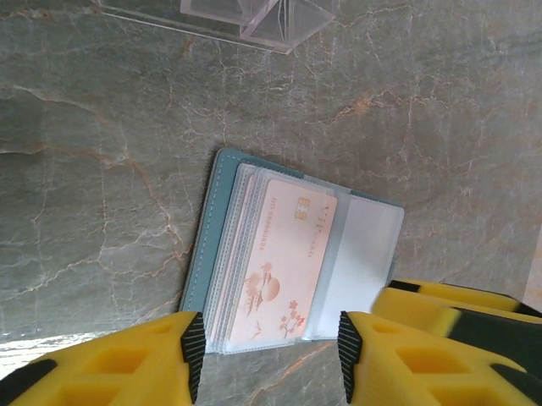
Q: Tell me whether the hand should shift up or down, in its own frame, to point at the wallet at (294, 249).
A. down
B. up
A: A
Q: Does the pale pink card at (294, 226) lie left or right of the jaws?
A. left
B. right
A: B
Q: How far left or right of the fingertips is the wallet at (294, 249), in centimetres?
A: right: 1.2 centimetres
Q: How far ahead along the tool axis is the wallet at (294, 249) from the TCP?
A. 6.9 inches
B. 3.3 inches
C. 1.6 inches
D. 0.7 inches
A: B
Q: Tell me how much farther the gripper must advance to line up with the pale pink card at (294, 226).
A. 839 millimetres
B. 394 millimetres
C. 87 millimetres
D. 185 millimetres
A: C
